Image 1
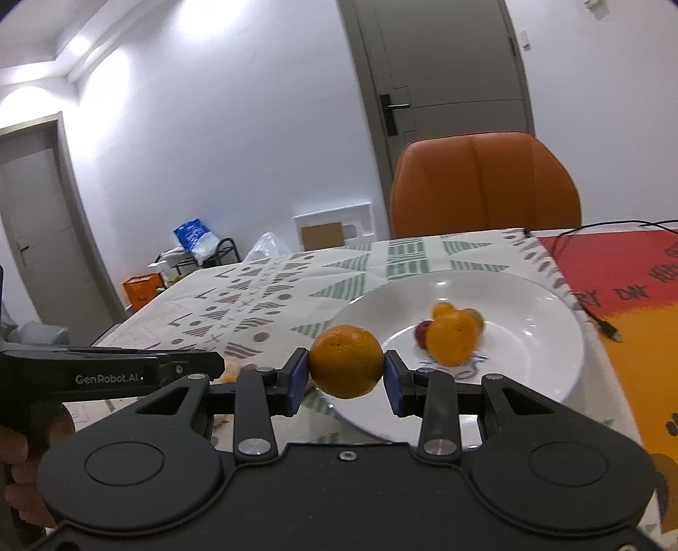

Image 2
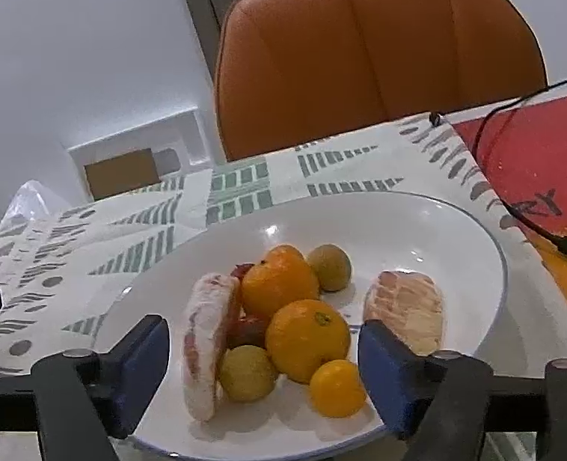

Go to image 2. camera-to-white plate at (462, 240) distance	28 cm
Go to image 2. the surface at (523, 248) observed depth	27 cm
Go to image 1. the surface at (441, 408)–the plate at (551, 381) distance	16 cm
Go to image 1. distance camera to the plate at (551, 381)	17 cm
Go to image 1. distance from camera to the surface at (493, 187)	70 cm
